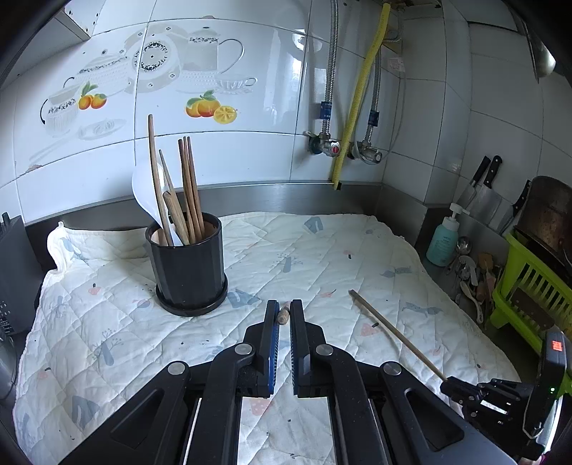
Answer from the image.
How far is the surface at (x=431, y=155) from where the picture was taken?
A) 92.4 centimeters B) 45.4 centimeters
B
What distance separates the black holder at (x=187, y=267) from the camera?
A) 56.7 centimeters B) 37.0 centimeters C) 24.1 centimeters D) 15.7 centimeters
C
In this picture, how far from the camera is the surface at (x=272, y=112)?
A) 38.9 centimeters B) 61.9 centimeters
A
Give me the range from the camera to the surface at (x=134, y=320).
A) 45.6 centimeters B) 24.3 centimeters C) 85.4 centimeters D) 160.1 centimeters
B
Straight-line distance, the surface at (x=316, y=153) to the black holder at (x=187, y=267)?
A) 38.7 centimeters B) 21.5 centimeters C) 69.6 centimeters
A
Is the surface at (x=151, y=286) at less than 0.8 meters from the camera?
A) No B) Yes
B
